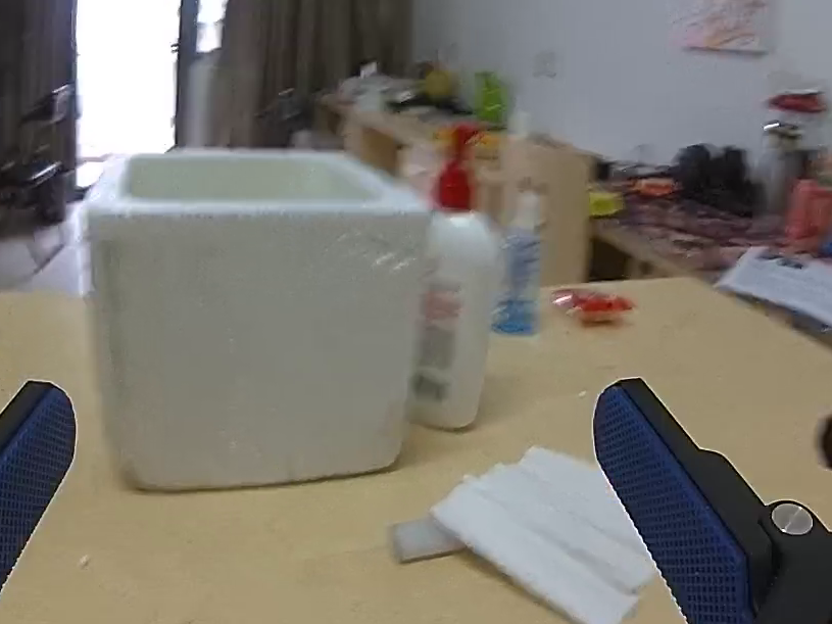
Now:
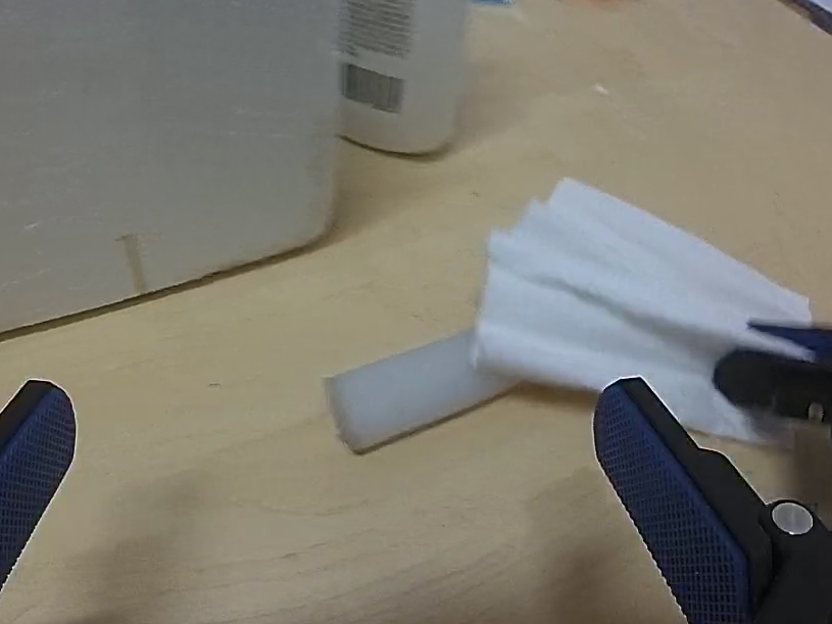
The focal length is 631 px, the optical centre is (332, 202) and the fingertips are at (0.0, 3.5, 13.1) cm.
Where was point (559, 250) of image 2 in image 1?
[512, 483]
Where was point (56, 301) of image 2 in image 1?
[235, 476]
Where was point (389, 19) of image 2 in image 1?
[441, 349]
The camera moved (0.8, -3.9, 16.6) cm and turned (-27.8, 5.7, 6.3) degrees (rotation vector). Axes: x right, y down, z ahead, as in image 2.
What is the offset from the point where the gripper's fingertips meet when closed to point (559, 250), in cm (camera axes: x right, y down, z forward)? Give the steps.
Match in image 1: (512, 483)
Lens distortion: too large to triangulate
Estimated depth ≈ 19.9 cm
Right of the camera ≈ 7.5 cm
Down from the camera ≈ 1.6 cm
From the fingertips = (right, down, depth) − fingertips = (7.5, 1.6, 19.9) − (0.0, 3.5, 13.1) = (7.5, -1.9, 6.8) cm
Is that point where the fingertips would close? no
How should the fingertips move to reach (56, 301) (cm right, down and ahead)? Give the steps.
Match in image 1: (235, 476)
Lens distortion: too large to triangulate
Estimated depth ≈ 18.1 cm
Right of the camera ≈ -8.6 cm
Down from the camera ≈ 3.1 cm
From the fingertips = (right, down, depth) − fingertips = (-8.6, 3.1, 18.1) − (0.0, 3.5, 13.1) = (-8.6, -0.4, 5.0) cm
Is that point where the fingertips would close? no
